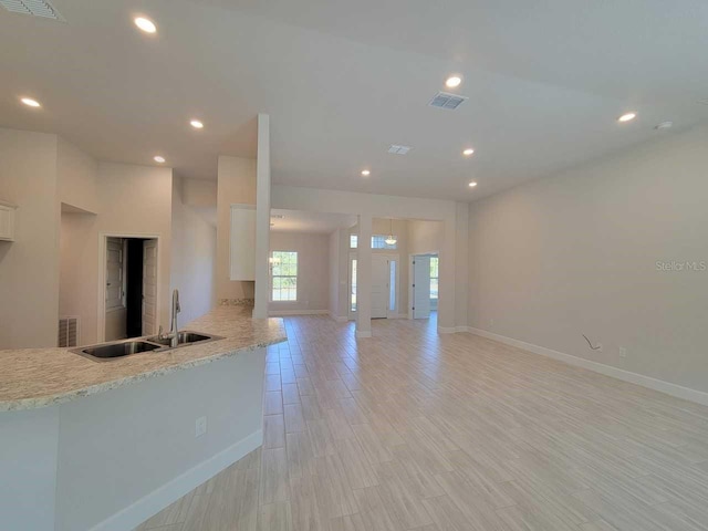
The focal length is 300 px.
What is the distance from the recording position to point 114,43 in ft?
7.46

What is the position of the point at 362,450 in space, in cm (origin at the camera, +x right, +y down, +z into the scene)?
(7, 149, 242)

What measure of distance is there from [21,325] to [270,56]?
4669 mm

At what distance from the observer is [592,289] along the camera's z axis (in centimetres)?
451

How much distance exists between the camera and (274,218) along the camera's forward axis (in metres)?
7.57

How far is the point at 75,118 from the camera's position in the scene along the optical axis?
3.50 metres

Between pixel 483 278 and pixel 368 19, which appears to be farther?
pixel 483 278

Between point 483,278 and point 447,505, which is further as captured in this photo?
point 483,278

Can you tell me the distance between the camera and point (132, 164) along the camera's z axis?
505 cm

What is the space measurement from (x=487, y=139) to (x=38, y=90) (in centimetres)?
490

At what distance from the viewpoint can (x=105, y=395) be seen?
1.56 metres

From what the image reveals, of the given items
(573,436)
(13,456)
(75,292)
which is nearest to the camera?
(13,456)

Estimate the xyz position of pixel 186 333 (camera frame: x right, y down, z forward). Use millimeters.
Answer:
(-1315, 534, 2361)

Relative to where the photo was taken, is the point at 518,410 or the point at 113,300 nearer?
the point at 518,410

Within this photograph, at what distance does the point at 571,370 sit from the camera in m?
4.48

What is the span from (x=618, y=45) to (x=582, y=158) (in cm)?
265

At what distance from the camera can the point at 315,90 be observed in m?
2.86

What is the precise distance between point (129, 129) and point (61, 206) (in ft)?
5.50

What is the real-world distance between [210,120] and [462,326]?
661 centimetres

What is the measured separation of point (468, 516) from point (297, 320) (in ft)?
25.0

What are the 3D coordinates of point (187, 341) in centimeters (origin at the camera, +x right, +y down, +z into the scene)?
(-130, 59, 235)

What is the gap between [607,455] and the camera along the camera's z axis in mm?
2383

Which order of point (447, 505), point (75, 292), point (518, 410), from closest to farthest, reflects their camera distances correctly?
point (447, 505)
point (518, 410)
point (75, 292)
